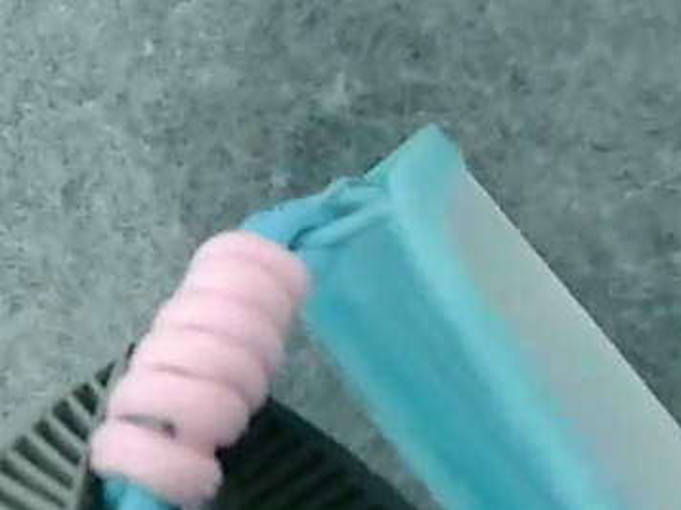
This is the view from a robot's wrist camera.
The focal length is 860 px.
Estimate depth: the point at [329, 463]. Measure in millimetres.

Approximately 99 mm.

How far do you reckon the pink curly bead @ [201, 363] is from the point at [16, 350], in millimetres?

Straight line: 133 mm.

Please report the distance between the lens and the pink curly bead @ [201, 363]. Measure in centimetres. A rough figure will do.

It's about 10 cm away.

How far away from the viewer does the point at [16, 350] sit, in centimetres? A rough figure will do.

21 cm or so.

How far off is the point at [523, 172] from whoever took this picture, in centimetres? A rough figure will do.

I'd estimate 23 cm.

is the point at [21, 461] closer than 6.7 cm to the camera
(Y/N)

N

